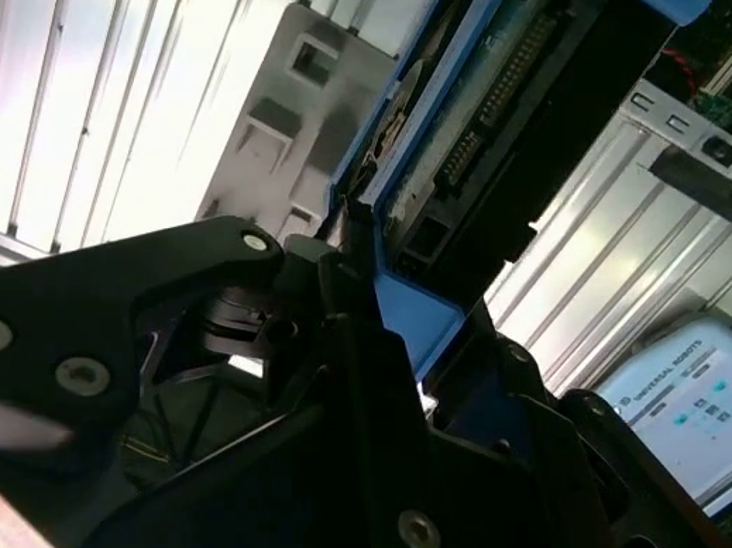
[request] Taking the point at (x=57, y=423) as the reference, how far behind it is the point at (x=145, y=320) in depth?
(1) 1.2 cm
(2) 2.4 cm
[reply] (2)
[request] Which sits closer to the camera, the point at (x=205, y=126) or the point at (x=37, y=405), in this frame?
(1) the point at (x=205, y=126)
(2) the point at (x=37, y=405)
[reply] (2)
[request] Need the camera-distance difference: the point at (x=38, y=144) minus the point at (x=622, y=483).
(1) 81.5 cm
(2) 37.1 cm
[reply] (2)
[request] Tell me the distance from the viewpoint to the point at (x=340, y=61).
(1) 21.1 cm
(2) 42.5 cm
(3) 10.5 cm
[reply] (2)
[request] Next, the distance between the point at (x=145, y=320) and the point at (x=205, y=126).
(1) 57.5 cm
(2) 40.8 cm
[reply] (2)
